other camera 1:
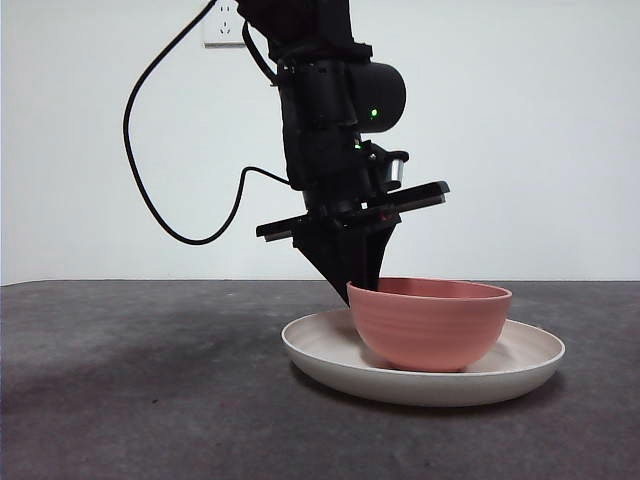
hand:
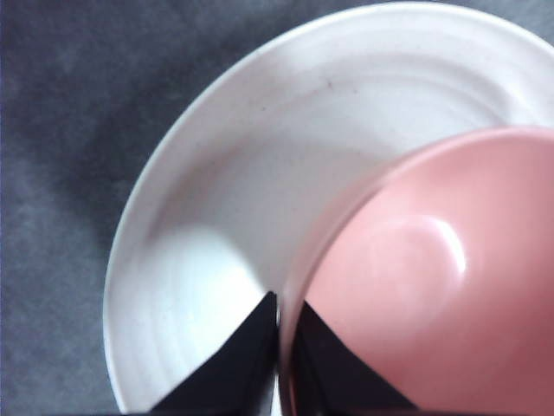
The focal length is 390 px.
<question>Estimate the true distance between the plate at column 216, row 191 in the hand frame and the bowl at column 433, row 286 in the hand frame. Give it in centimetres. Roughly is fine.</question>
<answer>About 10 centimetres.</answer>
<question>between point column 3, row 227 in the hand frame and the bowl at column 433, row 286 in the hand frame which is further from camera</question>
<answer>The bowl at column 433, row 286 in the hand frame.</answer>
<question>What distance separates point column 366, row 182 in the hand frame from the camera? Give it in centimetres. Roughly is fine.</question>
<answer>About 15 centimetres.</answer>
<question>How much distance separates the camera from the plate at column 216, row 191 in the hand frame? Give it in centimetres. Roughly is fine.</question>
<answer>About 15 centimetres.</answer>
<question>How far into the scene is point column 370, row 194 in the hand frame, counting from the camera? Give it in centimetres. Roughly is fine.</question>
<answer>About 14 centimetres.</answer>
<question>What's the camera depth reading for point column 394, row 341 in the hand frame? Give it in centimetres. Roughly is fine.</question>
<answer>About 16 centimetres.</answer>
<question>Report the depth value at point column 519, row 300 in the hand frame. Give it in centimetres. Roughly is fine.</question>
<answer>About 15 centimetres.</answer>
